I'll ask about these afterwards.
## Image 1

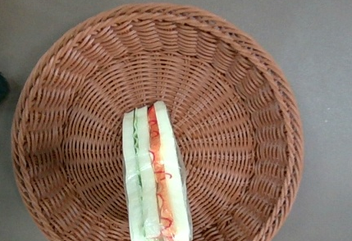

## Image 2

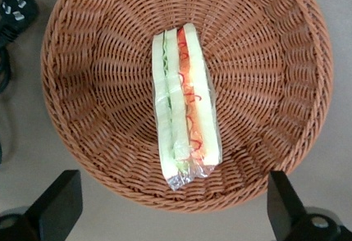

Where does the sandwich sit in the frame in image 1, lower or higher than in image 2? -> lower
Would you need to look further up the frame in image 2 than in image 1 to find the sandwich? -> yes
